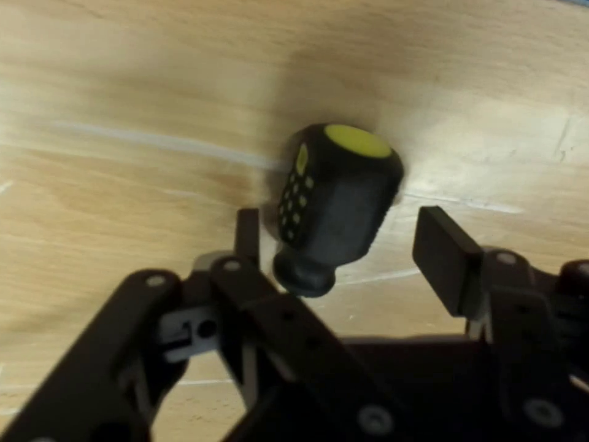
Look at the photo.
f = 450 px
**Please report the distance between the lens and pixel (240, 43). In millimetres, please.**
128

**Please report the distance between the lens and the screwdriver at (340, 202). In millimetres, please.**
133

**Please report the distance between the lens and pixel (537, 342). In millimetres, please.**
88

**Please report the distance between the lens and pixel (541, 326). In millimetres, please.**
93

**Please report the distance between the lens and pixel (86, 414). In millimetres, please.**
76

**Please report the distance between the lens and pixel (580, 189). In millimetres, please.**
181

